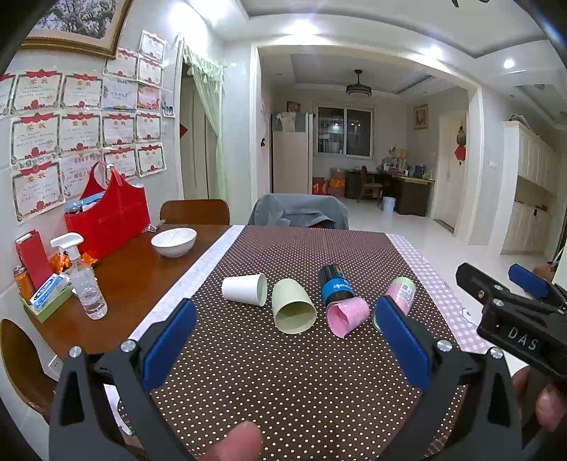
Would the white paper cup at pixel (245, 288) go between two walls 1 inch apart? nope
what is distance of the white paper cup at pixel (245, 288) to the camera 17.5 inches
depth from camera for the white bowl 25.3 inches
